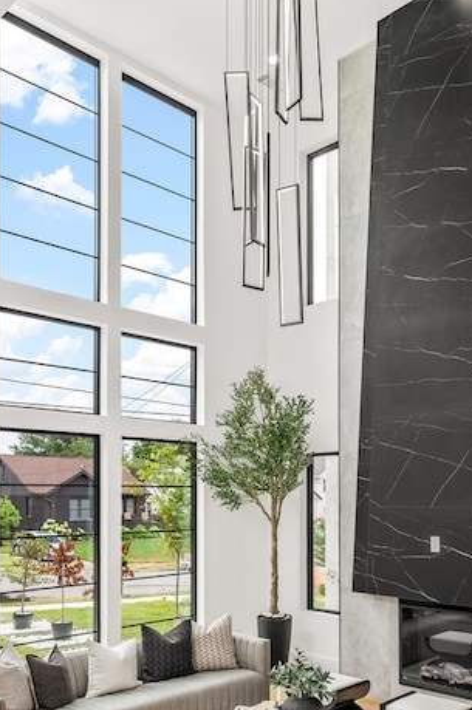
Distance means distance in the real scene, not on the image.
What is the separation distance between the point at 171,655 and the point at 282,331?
350 cm

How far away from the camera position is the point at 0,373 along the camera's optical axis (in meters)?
5.58

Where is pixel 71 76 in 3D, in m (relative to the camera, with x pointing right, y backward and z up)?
(-1.31, -6.52, 2.21)

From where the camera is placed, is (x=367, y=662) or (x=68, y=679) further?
(x=367, y=662)

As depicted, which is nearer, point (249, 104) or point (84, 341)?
point (249, 104)

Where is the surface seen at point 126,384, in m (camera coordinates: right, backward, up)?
(-0.95, -6.37, -0.30)

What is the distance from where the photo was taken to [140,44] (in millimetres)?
6638

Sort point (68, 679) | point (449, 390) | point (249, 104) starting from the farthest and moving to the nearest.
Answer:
point (449, 390) → point (68, 679) → point (249, 104)

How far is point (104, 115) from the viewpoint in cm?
663

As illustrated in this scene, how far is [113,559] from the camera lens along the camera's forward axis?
5832mm

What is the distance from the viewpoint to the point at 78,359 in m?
6.09

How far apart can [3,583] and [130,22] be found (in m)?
4.54

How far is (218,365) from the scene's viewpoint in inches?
274

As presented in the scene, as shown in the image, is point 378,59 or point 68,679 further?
point 378,59

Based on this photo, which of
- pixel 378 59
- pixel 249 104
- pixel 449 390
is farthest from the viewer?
pixel 378 59

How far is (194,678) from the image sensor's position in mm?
4768

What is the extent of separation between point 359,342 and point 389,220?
0.99 meters

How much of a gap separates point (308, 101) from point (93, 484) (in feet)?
12.0

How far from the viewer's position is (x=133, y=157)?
22.5ft

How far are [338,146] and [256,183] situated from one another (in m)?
3.61

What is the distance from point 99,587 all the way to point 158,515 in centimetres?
87

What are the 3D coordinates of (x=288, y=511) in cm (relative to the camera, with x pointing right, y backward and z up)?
(51, -671, -153)

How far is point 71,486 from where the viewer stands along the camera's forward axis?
5.77 metres
